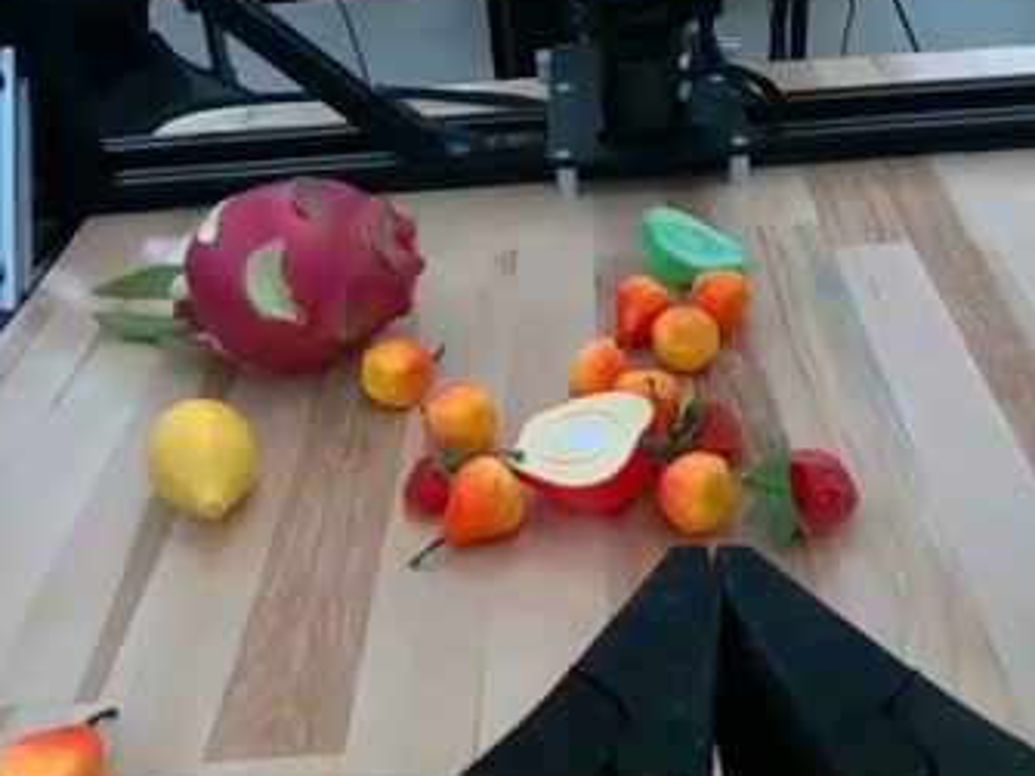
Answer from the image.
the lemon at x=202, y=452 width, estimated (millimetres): 41
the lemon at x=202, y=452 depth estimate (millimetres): 396
